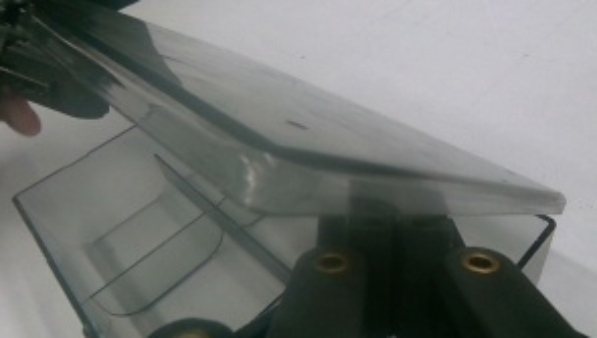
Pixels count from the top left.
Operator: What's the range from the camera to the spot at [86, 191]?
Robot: about 222 millimetres
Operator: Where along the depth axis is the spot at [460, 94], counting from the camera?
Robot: about 256 millimetres
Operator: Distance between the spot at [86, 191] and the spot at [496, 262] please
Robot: about 203 millimetres
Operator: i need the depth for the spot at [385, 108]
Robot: about 262 millimetres
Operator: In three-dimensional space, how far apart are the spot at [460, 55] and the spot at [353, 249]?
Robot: about 248 millimetres
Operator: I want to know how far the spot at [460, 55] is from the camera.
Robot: about 285 millimetres
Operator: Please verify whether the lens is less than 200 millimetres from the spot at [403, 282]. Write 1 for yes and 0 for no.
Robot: 1
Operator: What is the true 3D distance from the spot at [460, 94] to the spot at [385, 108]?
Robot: about 46 millimetres
